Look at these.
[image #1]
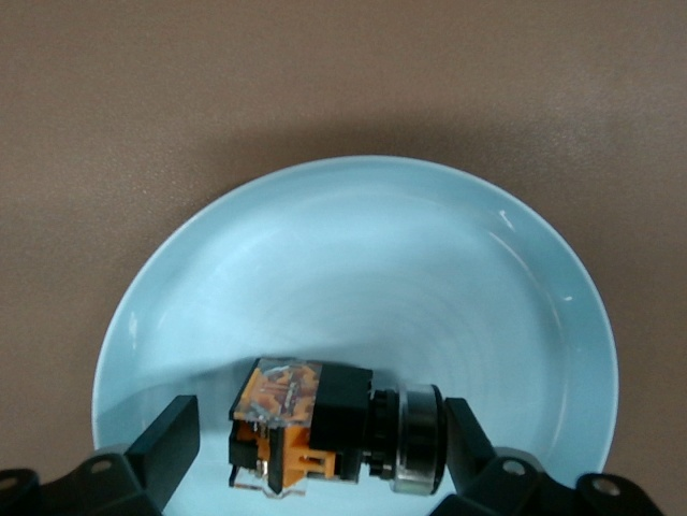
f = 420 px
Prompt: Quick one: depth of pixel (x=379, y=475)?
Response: 13.1 cm.

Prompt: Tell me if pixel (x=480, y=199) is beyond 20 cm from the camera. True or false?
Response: False.

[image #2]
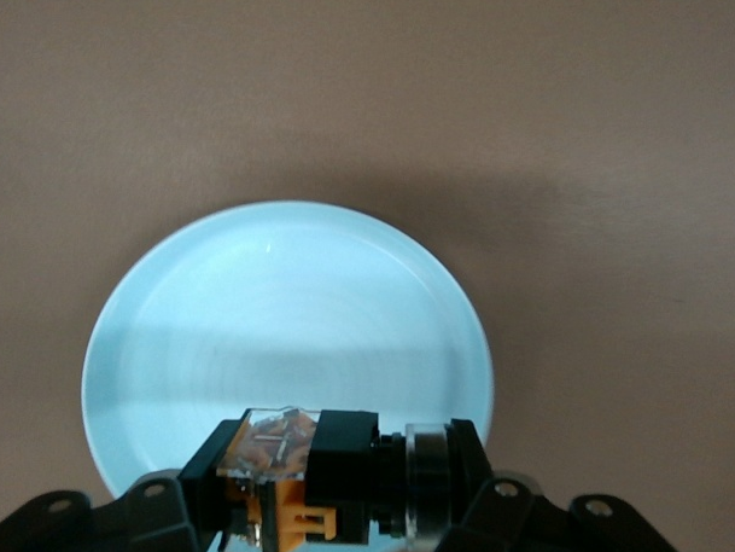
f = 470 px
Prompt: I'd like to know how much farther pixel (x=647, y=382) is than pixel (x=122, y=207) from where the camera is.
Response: 4.1 cm.

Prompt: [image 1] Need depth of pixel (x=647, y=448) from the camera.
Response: 18.1 cm.

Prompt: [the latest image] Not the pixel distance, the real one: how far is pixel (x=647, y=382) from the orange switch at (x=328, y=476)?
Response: 20.6 cm.

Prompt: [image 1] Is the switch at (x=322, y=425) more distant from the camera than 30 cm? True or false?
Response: False.

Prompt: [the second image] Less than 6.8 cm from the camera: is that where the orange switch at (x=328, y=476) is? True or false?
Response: False.

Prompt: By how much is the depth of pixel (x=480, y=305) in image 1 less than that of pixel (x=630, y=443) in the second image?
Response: 10.1 cm.

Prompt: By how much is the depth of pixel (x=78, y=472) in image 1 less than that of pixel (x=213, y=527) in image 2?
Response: 2.5 cm.

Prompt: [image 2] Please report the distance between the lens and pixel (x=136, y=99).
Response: 20.1 cm.

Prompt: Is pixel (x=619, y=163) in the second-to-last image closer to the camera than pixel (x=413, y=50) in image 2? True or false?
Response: True.

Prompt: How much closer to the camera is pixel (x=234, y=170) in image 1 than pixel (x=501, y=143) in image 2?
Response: 7.3 cm.

